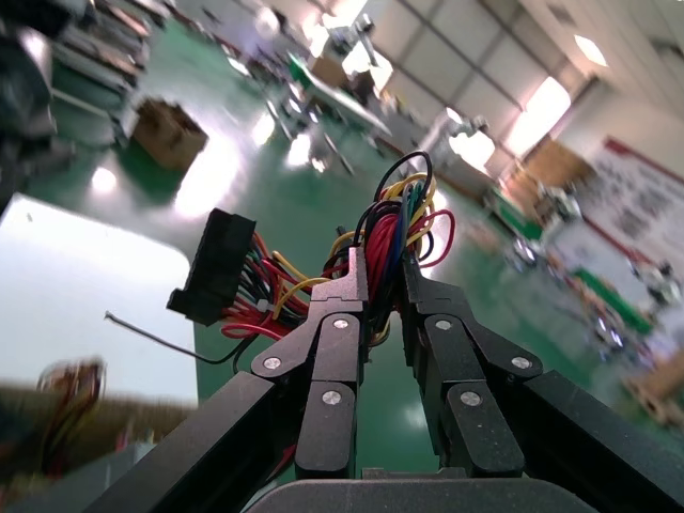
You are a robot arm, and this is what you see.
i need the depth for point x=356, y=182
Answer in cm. 565.3 cm.
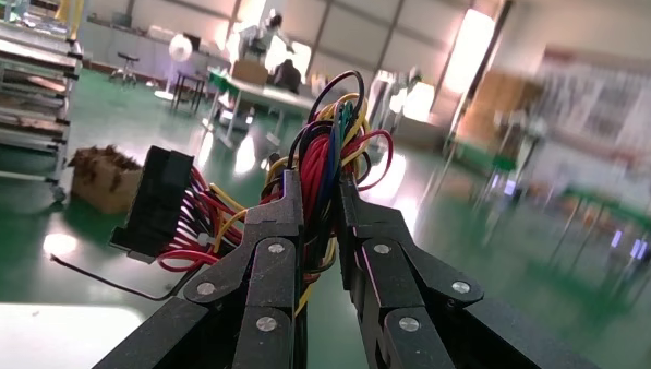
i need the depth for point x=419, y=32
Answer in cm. 826.4 cm.
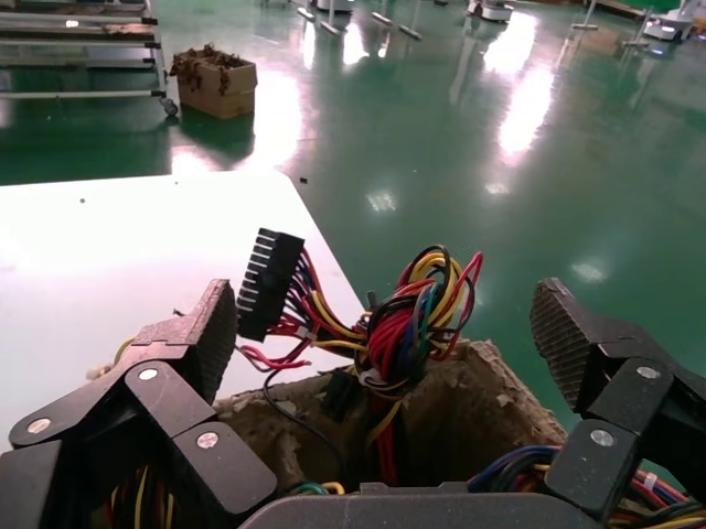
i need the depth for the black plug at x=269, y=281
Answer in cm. 21.6 cm.
